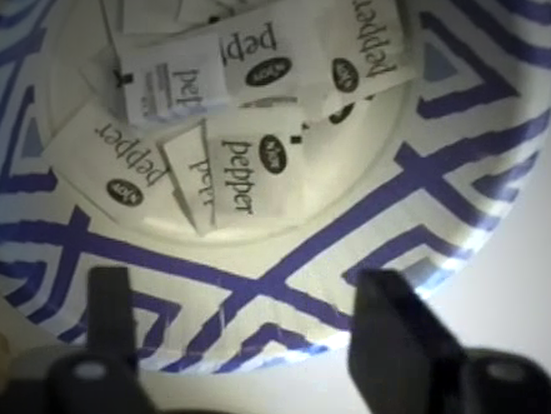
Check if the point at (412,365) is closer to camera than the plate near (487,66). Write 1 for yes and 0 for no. 1
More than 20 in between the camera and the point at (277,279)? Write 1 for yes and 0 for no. 0
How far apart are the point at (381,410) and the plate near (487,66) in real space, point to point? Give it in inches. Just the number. 4.3
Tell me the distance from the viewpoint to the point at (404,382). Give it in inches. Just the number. 5.9
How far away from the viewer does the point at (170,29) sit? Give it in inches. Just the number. 9.2
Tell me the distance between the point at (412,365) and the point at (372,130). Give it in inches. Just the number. 5.0
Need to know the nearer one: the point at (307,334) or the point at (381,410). point at (381,410)
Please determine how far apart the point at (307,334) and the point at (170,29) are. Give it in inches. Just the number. 3.6
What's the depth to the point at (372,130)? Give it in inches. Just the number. 10.5
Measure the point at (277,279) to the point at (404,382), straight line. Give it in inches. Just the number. 4.7
